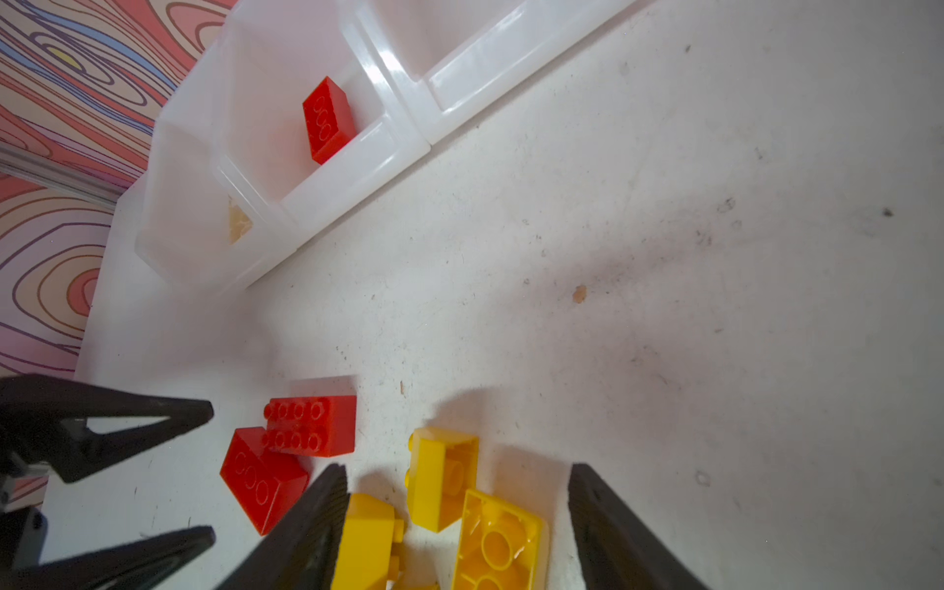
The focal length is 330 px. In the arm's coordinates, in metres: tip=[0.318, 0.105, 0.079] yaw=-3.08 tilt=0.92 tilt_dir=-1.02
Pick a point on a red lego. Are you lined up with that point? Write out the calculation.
Red lego: at (329, 121)
Going straight down, the gripper lands at: (529, 454)
Gap right in the image ≈ -0.128 m
Gap up in the image ≈ 0.214 m
Image right, in the arm's axes = (cos(yaw), sin(yaw)) = (cos(-3.08), sin(-3.08)) = (-0.998, -0.062)
Image up, in the arm's axes = (-sin(yaw), cos(yaw)) = (0.062, -0.998)
Move = gap right * image right + gap up * image up = -0.128 * (-0.998, -0.062) + 0.214 * (0.062, -0.998) = (0.141, -0.206) m
Goal = tip + move = (0.318, 0.105) + (0.141, -0.206) = (0.459, -0.101) m
Distance to move = sqrt(0.141^2 + (-0.206)^2) = 0.250 m
Lined up (within 0.02 m)? 0.250 >= 0.02, so no
